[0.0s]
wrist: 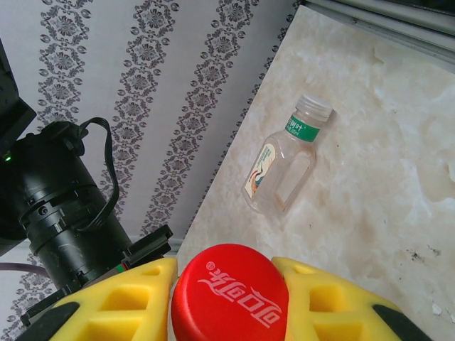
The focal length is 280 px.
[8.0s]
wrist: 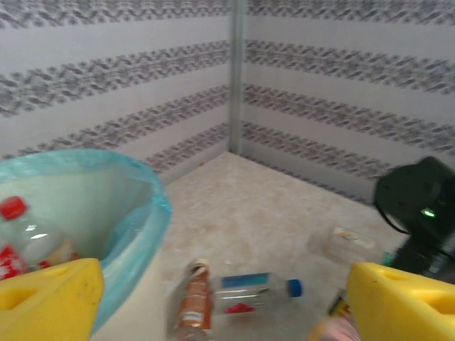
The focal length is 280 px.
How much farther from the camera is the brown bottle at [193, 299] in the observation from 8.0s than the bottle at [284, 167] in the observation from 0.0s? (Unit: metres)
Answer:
0.101 m.
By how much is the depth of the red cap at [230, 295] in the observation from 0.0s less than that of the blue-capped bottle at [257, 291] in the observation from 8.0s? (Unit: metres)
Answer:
0.433 m.
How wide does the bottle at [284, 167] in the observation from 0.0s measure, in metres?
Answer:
0.073 m.
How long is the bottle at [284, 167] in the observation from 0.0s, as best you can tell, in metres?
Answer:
0.172 m.
